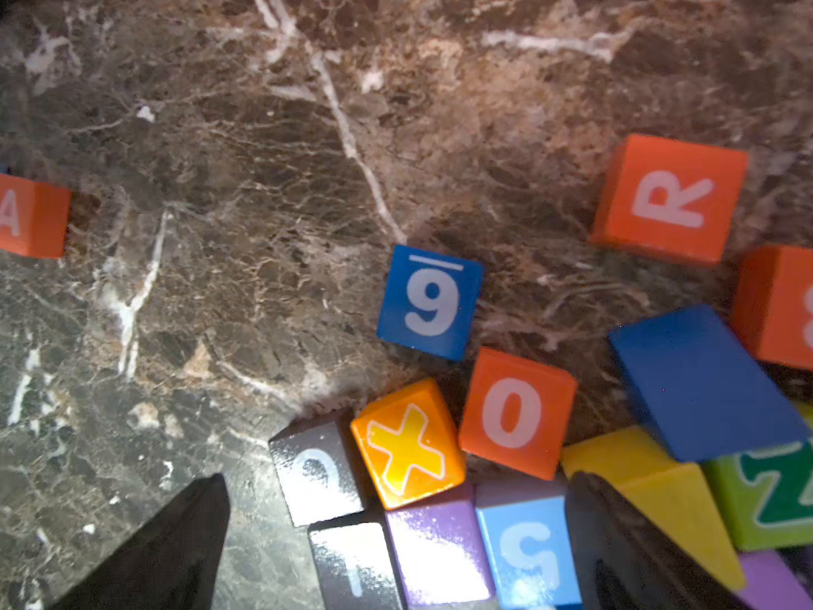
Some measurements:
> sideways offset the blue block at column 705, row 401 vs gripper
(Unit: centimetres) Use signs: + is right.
+8.2
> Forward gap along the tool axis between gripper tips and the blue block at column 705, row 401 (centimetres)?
1.4
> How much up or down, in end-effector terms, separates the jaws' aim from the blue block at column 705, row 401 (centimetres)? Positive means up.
+1.7
